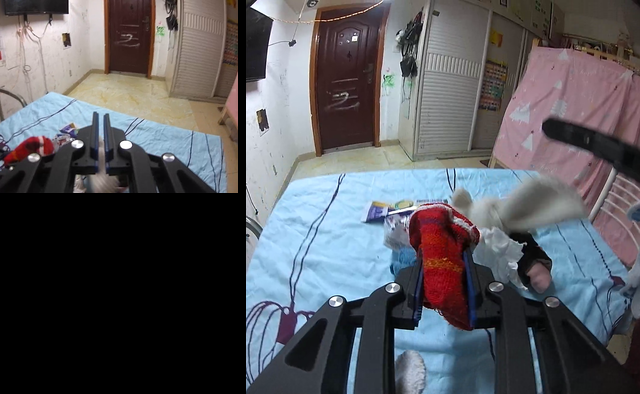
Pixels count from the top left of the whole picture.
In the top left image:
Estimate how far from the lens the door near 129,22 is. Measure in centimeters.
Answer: 221.0cm.
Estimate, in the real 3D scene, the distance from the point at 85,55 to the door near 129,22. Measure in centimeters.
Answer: 99.8cm.
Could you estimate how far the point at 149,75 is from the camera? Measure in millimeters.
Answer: 2558mm.
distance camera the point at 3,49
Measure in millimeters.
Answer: 750mm.
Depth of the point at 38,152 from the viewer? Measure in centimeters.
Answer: 15.3cm.
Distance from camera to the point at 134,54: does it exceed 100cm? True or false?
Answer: True.
